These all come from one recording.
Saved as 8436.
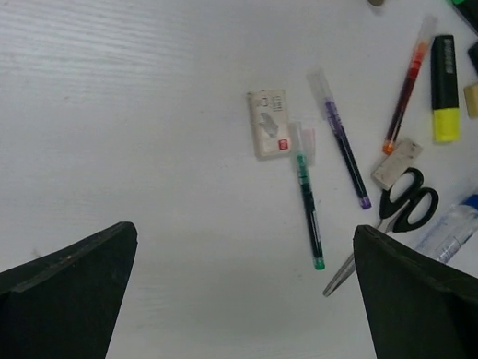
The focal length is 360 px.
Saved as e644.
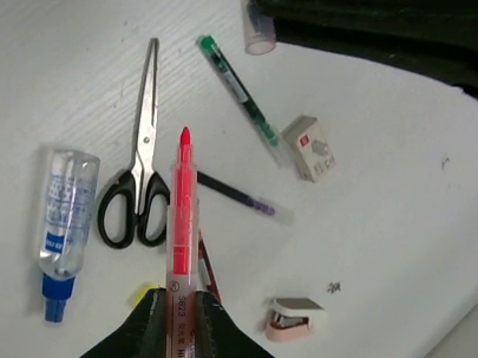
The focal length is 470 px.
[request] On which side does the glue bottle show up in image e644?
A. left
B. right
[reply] A.
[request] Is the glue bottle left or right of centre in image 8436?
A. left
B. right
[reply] B.
